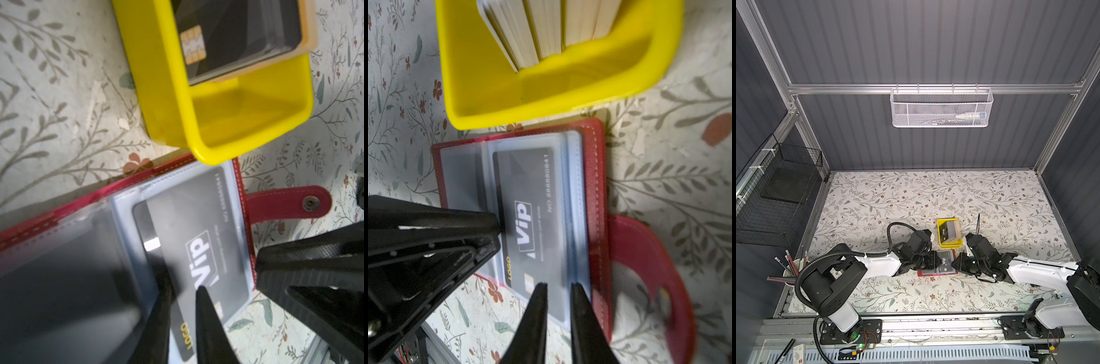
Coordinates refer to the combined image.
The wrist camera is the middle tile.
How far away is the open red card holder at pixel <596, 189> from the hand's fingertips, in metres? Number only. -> 0.049
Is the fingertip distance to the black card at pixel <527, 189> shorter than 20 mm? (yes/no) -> no
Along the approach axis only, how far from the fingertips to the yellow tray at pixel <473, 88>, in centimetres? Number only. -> 4.4
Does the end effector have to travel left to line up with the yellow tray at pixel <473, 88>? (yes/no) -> yes
